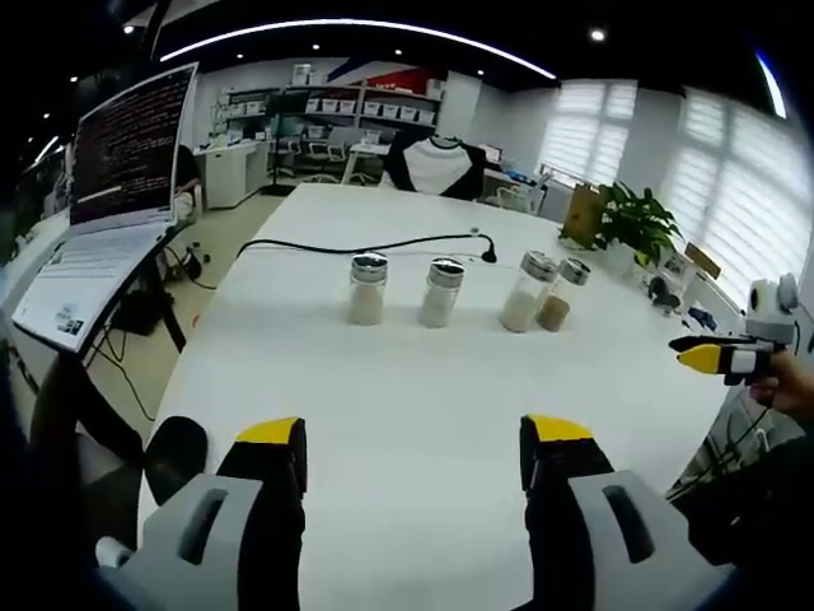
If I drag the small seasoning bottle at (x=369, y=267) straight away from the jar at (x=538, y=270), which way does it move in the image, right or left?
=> left
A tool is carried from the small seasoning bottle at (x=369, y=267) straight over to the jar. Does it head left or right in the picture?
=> right
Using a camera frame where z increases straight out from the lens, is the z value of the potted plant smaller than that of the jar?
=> no
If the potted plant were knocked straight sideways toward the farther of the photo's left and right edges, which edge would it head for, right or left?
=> left
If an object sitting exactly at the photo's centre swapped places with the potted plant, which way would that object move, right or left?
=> right
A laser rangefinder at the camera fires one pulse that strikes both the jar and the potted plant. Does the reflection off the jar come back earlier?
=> yes
